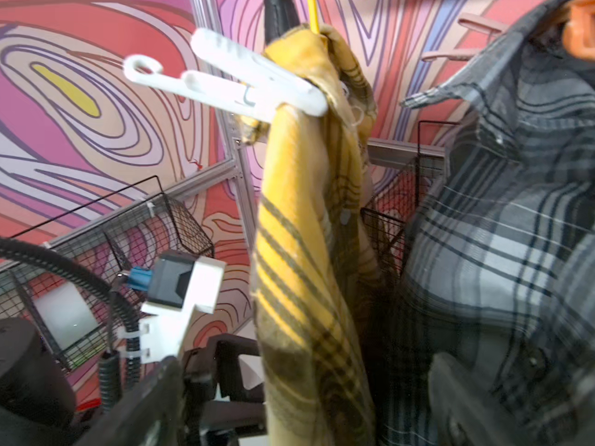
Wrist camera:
[request] where's the white clothespin at (273, 87) from the tool tip, lateral vertical and depth
Reply in plain English.
[reply] That's 21 millimeters to the left, 67 millimeters up and 76 millimeters forward.
[request] need to line the fingers up with the grey plaid shirt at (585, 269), which way, left or right? Reply in plain English.
[reply] Easy: right.
[request] How far forward of the tool tip is the grey plaid shirt, along the tool axis? Reply in plain English.
[reply] Something like 41 millimeters.
